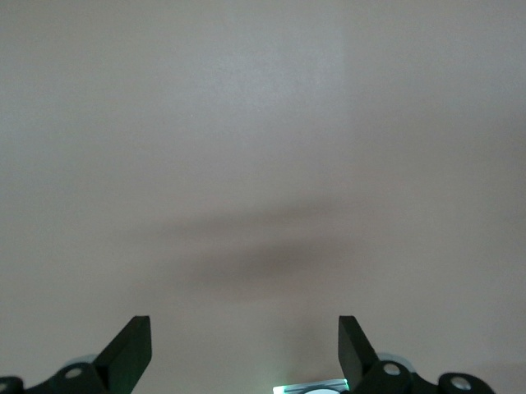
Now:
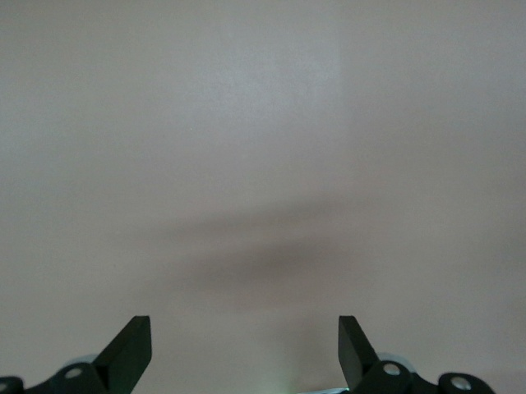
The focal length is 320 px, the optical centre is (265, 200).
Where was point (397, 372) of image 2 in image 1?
on the gripper
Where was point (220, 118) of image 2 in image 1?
[221, 105]
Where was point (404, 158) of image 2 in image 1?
[407, 148]
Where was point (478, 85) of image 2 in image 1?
[483, 75]
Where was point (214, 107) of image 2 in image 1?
[214, 93]
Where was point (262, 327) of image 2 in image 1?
[261, 317]
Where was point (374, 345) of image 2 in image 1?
on the gripper
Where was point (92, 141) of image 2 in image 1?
[90, 127]
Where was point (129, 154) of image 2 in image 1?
[128, 141]
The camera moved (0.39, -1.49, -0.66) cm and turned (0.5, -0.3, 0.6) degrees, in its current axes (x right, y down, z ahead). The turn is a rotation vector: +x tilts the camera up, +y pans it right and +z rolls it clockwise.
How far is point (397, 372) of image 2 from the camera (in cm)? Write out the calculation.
Match in image 1: it moves with the camera, so can't triangulate
Estimated depth ≈ 10.1 cm
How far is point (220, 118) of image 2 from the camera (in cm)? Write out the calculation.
Match in image 1: (221, 105)
Lens distortion: small
With the camera's turn undone = (221, 105) rotated by (-0.5, 0.3, -0.6) degrees = (222, 109)
Shift in y = 109 − 118 = -9 px, too small to triangulate
Estimated depth ≈ 54.6 cm
